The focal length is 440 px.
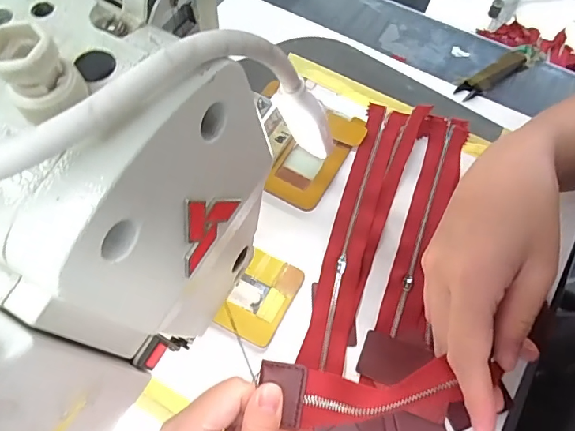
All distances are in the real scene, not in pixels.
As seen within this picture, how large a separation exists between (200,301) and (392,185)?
22.3 centimetres

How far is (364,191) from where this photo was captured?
402 millimetres

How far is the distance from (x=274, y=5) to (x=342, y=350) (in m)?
0.390

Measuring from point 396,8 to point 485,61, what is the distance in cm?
11.8

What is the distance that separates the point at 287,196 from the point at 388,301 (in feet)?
0.420

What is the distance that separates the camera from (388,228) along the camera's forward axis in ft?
1.304

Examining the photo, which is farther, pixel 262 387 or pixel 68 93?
pixel 262 387

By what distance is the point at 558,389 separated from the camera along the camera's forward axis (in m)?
0.390

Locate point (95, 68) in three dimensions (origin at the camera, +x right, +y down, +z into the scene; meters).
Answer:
(-0.059, -0.045, 0.136)

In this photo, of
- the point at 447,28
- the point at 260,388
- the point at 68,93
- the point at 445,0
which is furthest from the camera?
the point at 445,0

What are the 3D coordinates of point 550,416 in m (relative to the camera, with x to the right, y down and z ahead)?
(0.222, 0.169, 0.374)

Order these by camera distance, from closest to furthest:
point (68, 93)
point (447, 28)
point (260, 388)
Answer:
point (68, 93) → point (260, 388) → point (447, 28)

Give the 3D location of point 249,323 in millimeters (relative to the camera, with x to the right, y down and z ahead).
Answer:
(-30, 86, 355)

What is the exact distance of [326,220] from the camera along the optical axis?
0.398 meters

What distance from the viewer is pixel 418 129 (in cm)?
43.2

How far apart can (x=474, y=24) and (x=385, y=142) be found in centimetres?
80.5

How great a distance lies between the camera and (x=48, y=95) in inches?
4.70

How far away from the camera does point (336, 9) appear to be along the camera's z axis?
1.672 ft

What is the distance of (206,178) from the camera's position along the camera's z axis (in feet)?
0.535

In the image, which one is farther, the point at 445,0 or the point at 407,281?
the point at 445,0

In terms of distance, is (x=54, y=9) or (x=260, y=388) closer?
(x=54, y=9)

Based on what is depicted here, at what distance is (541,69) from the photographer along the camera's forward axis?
1.549ft

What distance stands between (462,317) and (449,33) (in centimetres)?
39.2
